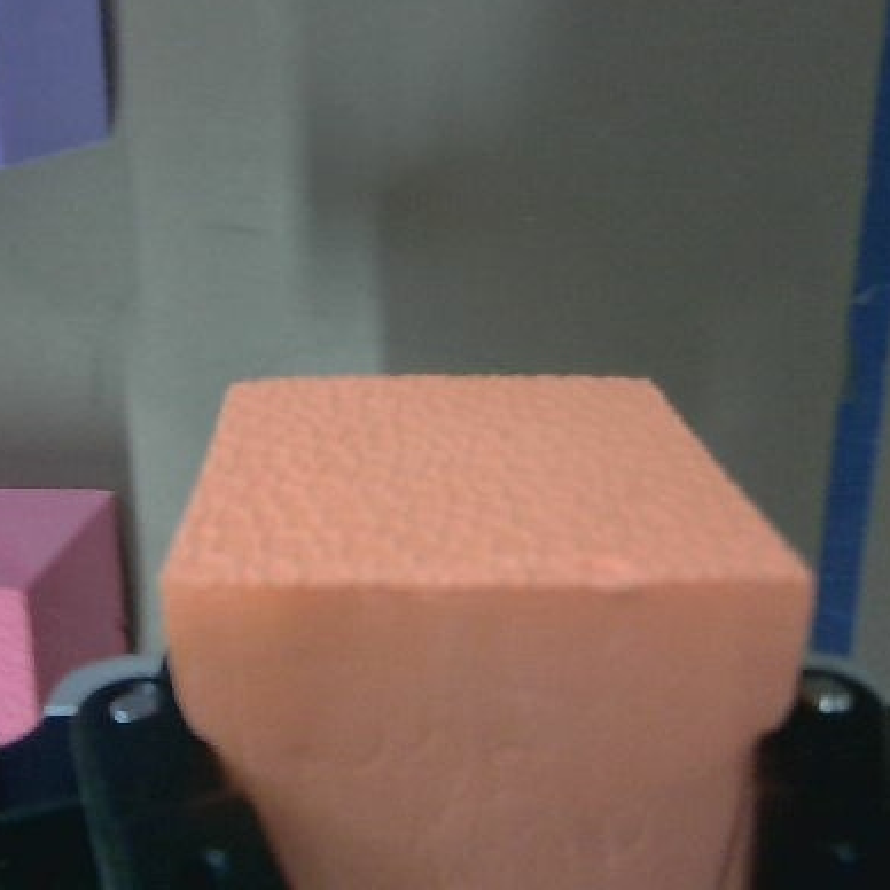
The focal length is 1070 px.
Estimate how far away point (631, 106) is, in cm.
23.4
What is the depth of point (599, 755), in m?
0.102
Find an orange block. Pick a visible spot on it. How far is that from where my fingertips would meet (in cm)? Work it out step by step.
Where the fingertips would meet: at (449, 596), depth ≈ 15.9 cm
Orange block: at (487, 625), depth ≈ 9.6 cm
Forward = object depth - fingertip depth = 9.6 - 15.9 = -6.3 cm
Right of the fingertips ≈ -0.1 cm
Down from the fingertips ≈ -1.3 cm
Straight-line distance = √(forward² + right² + down²) = √((-6.3)² + (-0.1)² + (-1.3)²) = 6.4 cm
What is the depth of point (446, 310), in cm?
25.1
